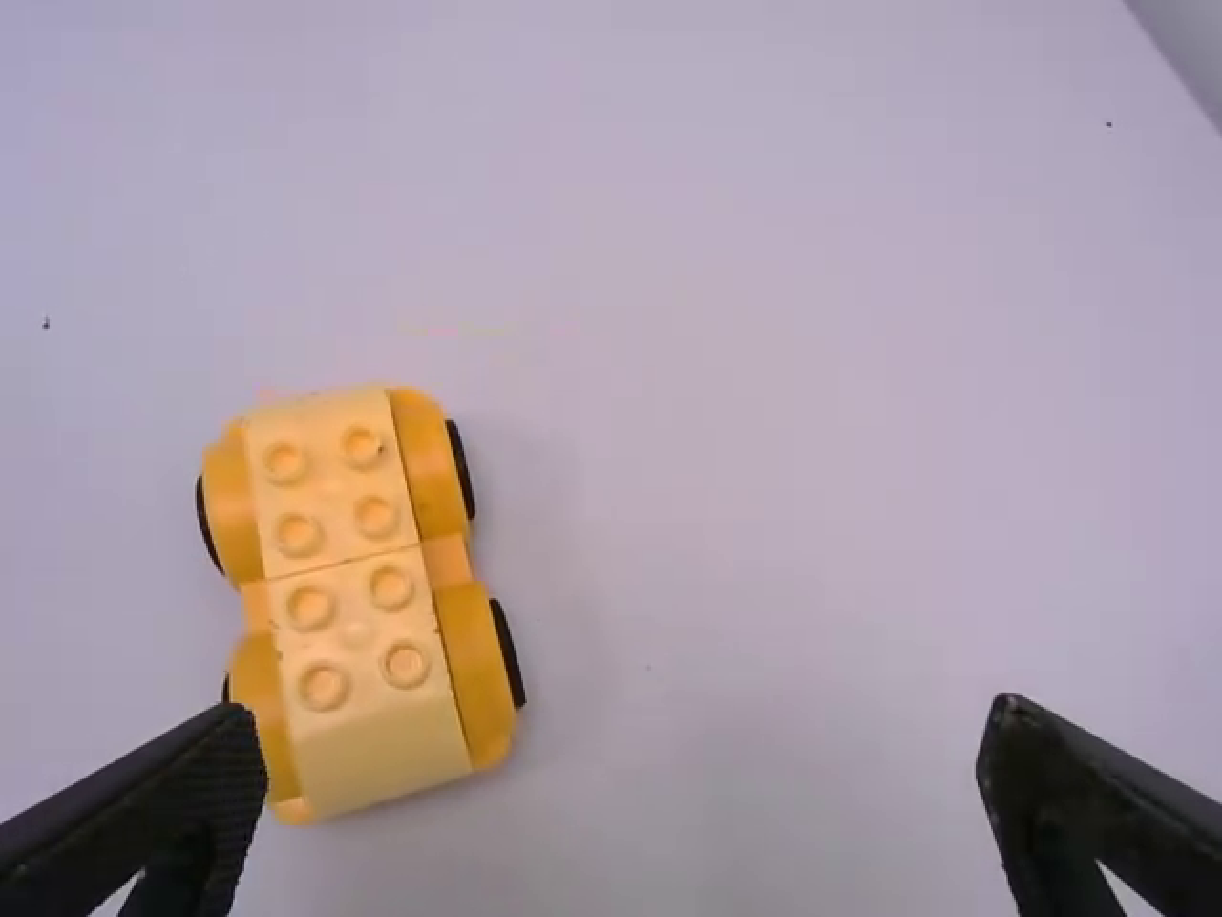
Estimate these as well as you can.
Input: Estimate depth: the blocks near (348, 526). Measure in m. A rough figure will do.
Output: 0.16 m from the camera.
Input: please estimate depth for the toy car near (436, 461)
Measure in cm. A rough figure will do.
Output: Looks like 17 cm.
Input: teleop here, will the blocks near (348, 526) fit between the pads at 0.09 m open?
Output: Yes.
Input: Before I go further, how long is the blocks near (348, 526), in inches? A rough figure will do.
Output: Approximately 4 in.
